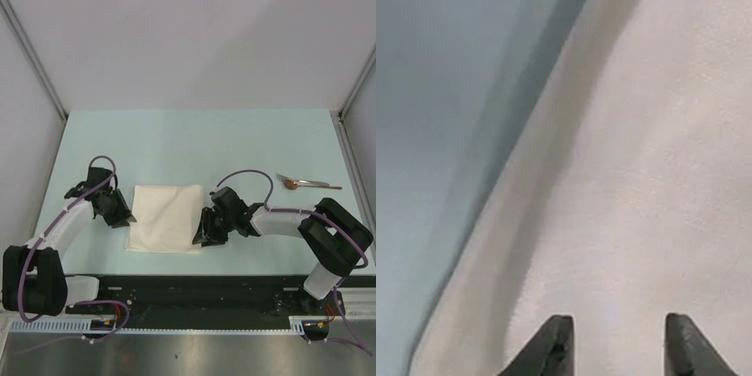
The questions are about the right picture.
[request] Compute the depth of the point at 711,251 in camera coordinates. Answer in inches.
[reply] 8.2 inches
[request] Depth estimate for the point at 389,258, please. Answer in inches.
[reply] 7.1 inches
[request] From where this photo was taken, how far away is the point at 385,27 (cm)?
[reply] 15.2 centimetres
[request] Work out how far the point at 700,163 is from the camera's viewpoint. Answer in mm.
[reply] 189 millimetres
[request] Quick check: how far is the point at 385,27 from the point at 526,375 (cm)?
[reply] 8.2 centimetres
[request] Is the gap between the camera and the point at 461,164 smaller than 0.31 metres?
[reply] yes
